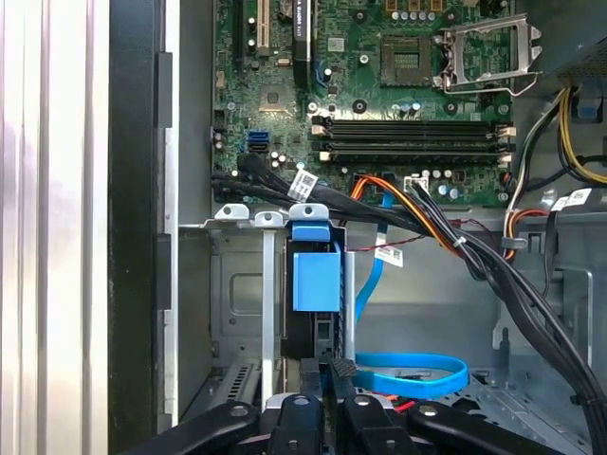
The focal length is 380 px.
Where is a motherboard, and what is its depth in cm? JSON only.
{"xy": [327, 89], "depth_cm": 30.9}
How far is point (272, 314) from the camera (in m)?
0.171
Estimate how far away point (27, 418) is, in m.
0.327
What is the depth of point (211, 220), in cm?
16.8
